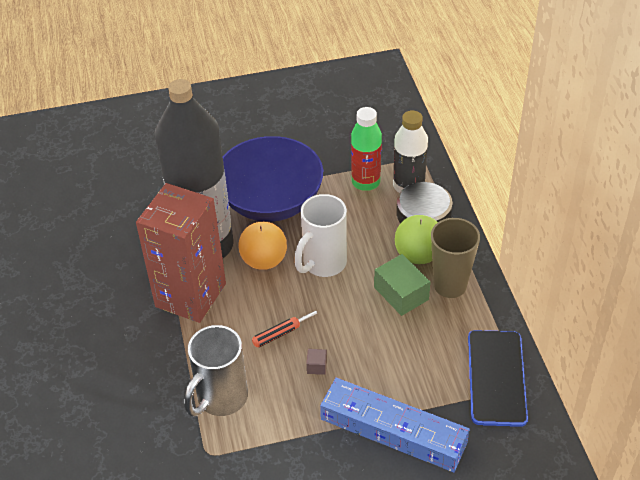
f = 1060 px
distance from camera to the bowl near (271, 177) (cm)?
Close to 171 cm.
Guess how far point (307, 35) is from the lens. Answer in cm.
Somewhere near 338 cm.
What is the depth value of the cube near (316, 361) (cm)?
Its depth is about 144 cm.
